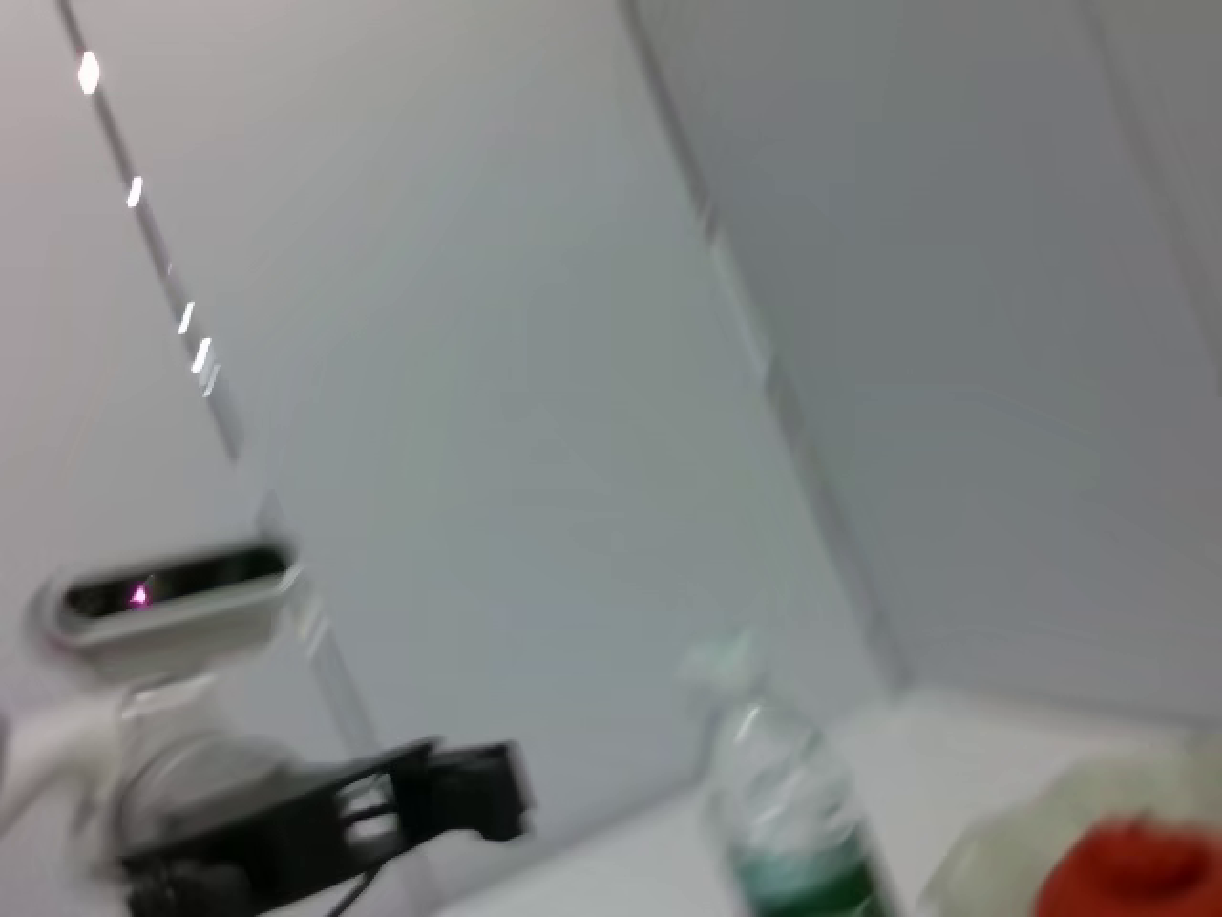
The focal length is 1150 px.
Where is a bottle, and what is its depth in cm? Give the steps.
Position in the image: (785, 822)
Edges: (709, 810), (845, 765)
Span in pixels = √((845 - 709)² + (810 - 765)²) = 143 px
Actual span ≈ 5.9 cm
Depth = focal length × actual span / span in pixels = 1150 × 5.9 / 143 = 47.4 cm
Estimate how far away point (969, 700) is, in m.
0.846
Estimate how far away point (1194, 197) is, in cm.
54.5
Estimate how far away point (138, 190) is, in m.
0.813
